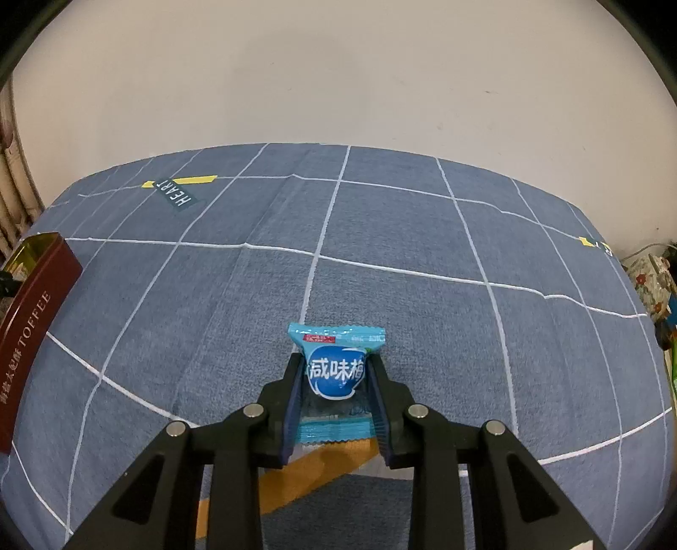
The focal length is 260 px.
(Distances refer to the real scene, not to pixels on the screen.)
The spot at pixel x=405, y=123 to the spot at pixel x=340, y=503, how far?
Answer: ~400mm
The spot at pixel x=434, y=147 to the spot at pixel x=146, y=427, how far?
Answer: ~431mm
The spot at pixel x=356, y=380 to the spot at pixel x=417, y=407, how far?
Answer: ~31mm
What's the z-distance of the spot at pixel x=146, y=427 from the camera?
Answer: ~97mm
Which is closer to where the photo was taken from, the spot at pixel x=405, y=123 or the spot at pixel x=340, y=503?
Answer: the spot at pixel x=340, y=503
